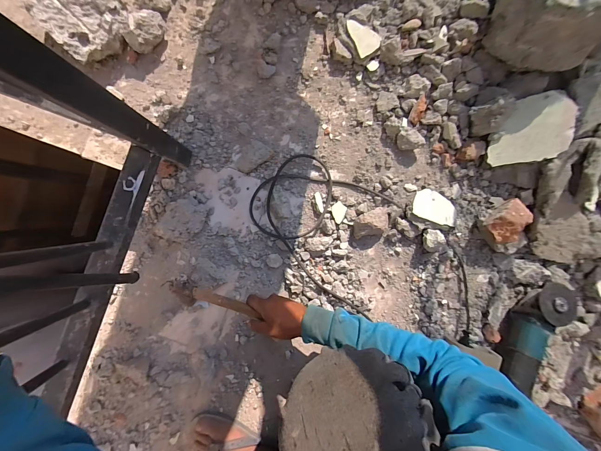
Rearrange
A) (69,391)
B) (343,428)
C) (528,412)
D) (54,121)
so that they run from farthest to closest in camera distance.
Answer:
(54,121), (69,391), (528,412), (343,428)

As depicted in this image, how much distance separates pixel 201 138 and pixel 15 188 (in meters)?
2.171

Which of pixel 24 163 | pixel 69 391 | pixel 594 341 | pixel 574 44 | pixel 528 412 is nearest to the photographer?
pixel 528 412

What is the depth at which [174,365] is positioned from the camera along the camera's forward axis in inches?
23.09

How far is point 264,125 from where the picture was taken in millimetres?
600

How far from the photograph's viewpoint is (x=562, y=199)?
56.7 centimetres

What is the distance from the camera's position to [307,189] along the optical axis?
0.599m

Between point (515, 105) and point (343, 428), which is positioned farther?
point (515, 105)

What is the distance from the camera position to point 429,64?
57.7 centimetres

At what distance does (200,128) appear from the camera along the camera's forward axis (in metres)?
0.579

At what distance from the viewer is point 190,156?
0.568 metres

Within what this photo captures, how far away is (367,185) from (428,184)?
0.141m

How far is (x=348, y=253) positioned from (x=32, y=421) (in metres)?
0.516

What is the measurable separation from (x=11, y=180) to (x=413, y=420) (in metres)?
2.644

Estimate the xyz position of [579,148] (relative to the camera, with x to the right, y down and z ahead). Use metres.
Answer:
(0.584, -0.161, 0.564)

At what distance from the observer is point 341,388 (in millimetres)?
233

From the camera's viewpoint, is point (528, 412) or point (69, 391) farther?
point (69, 391)

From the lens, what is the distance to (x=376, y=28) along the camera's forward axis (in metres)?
0.595

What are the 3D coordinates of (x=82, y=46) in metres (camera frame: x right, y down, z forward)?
(-0.417, -0.342, 0.514)

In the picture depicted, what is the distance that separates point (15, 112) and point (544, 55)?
3.492 feet

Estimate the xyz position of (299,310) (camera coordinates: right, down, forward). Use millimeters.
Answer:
(-2, 154, 487)

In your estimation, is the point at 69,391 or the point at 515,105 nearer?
the point at 69,391

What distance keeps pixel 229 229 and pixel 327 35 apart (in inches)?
18.82
